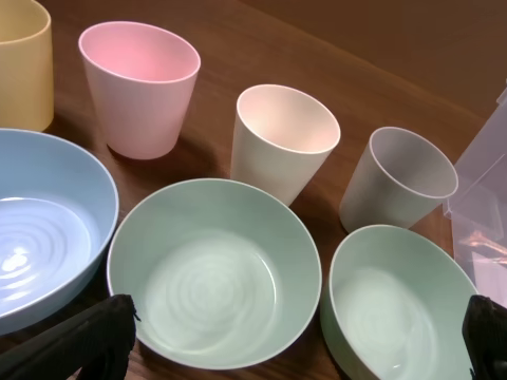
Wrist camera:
**Question:** If the photo were mistakenly rotated 180 degrees and then flipped top-to-bottom, which side of centre would the yellow cup be on, right or left?
**Answer:** Right.

**Question:** From the camera's view, if the gripper moved a little leftward, would the space between it and the yellow cup get smaller or larger?
**Answer:** Smaller.

